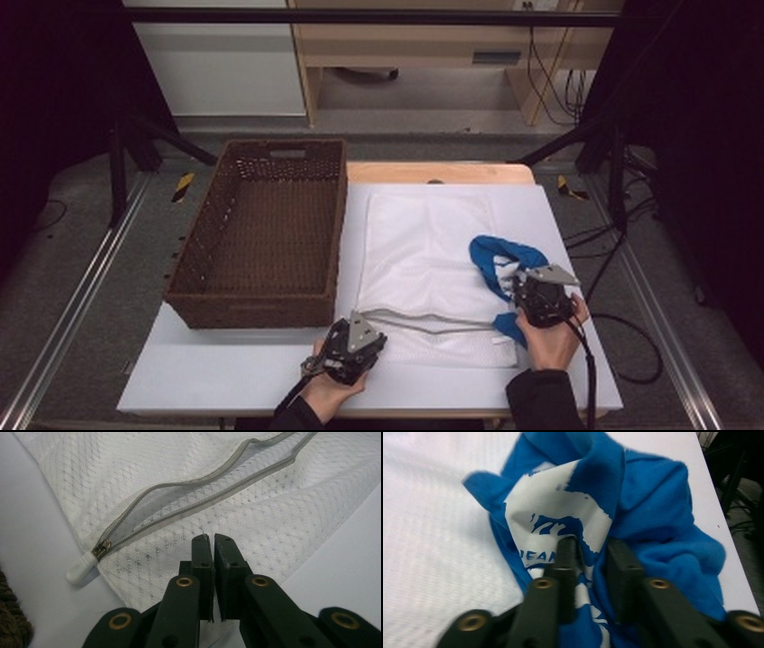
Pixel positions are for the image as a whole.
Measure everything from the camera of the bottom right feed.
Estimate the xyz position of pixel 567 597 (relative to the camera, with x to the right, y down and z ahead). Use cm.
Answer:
(-0.2, 2.2, 7.5)

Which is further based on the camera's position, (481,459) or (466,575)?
(481,459)

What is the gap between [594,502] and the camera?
86 millimetres

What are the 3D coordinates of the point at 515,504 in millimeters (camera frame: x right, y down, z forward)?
(-26, -16, 89)

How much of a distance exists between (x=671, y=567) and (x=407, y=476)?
19.1 cm

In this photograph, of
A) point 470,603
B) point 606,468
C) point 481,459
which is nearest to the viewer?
point 606,468

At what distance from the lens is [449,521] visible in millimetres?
133

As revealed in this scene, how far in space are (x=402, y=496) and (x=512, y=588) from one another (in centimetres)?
10.7

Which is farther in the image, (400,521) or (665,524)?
(400,521)

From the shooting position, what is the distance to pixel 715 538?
161mm

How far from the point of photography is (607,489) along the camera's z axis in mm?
83

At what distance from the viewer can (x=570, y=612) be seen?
0.08 metres

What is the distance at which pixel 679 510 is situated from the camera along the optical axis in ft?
0.32

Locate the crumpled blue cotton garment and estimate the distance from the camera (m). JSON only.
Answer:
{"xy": [652, 509], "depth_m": 0.093}

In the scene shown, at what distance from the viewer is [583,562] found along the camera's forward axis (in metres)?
0.10

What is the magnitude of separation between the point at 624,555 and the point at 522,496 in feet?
0.17

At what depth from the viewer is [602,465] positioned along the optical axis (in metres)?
0.08

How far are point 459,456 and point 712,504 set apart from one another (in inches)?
9.18
